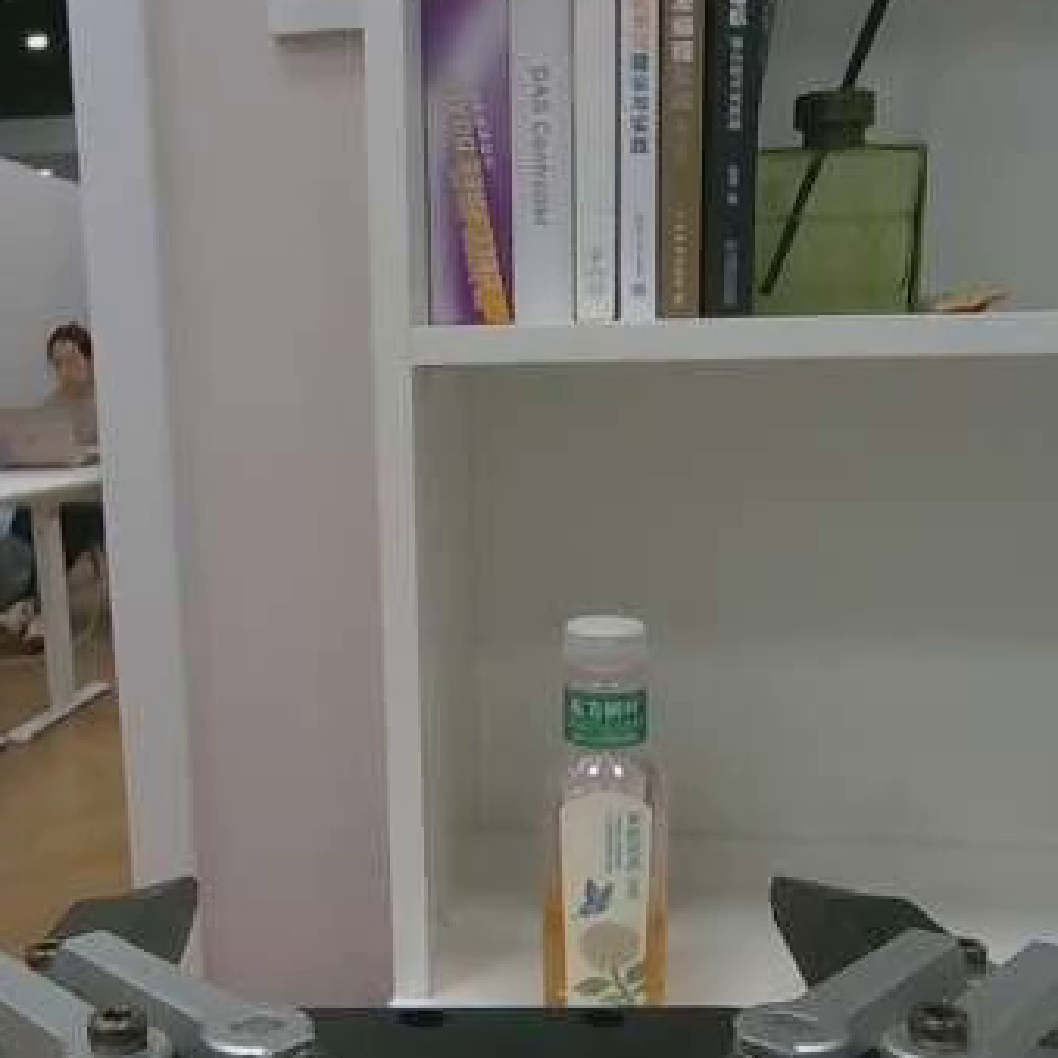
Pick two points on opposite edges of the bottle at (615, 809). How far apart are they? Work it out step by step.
Physical span ≈ 5.0 cm
Endpoints: (557, 809), (663, 809)
Apparent span = 663 − 557 = 106 px
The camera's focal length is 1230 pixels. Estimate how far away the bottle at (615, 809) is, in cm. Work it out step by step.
Depth = focal length × physical span ÷ apparent span = 1230 × 5.0 ÷ 106 = 58.0 cm
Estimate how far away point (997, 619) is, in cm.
79.5
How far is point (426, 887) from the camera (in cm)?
63.4
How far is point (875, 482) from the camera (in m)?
0.787
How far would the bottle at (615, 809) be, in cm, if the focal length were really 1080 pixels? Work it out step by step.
Depth = focal length × physical span ÷ apparent span = 1080 × 5.0 ÷ 106 = 50.9 cm
